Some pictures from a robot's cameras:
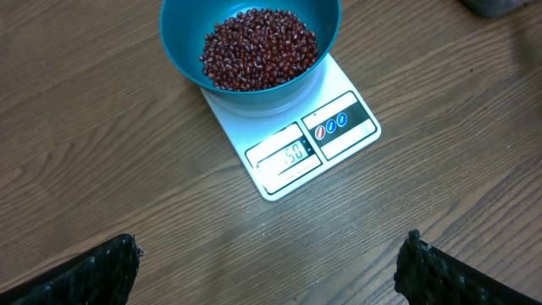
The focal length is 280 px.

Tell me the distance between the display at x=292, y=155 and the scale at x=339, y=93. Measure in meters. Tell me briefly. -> Around 0.089 m.
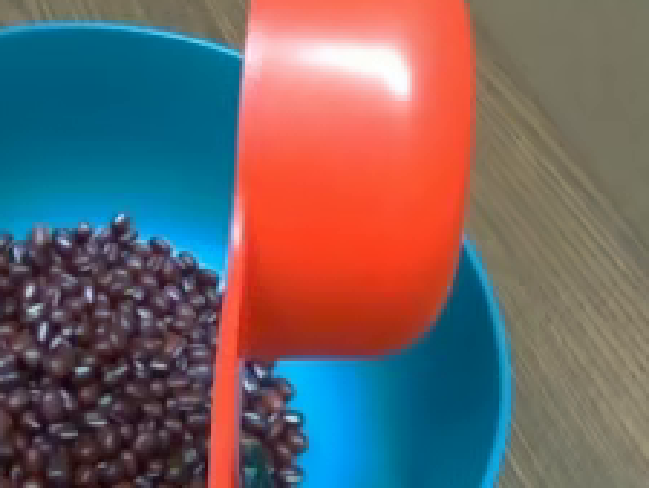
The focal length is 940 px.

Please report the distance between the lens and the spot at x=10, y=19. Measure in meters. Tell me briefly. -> Roughly 0.393 m.
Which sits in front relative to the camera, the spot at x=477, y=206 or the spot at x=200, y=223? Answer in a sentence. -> The spot at x=200, y=223 sits closer.
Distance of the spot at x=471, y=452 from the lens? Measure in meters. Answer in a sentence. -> Its depth is about 0.212 m.
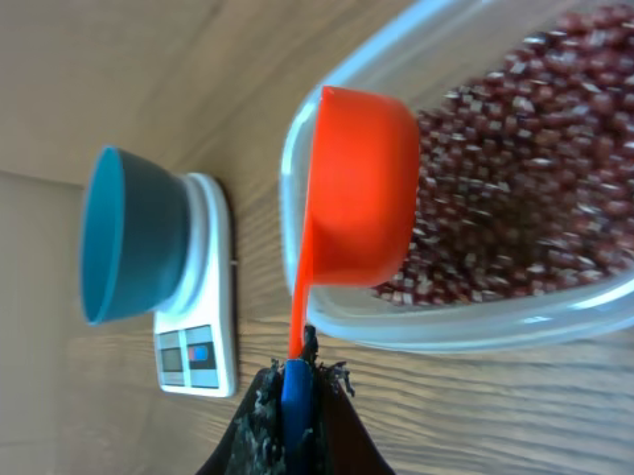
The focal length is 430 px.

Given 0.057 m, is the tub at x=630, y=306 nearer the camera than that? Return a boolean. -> false
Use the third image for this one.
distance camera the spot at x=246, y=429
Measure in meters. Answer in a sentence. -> That's 0.065 m.
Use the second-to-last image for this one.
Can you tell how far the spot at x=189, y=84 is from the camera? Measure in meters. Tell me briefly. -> About 0.264 m.
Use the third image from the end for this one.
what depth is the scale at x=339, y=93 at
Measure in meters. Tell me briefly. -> Roughly 0.314 m.
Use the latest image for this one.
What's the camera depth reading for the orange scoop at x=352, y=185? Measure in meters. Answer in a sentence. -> The orange scoop at x=352, y=185 sits about 0.108 m away.
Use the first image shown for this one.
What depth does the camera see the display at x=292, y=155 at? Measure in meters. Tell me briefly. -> About 0.303 m from the camera.
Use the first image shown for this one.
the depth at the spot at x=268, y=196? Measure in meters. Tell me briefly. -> 0.297 m from the camera.
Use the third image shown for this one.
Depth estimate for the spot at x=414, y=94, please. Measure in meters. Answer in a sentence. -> The spot at x=414, y=94 sits about 0.185 m away.
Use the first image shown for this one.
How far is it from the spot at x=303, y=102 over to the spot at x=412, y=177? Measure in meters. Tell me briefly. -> Roughly 0.147 m.
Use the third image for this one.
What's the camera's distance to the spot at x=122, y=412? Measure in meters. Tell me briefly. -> About 0.617 m.
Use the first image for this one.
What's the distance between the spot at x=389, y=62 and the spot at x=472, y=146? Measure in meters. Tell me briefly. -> Approximately 0.137 m.
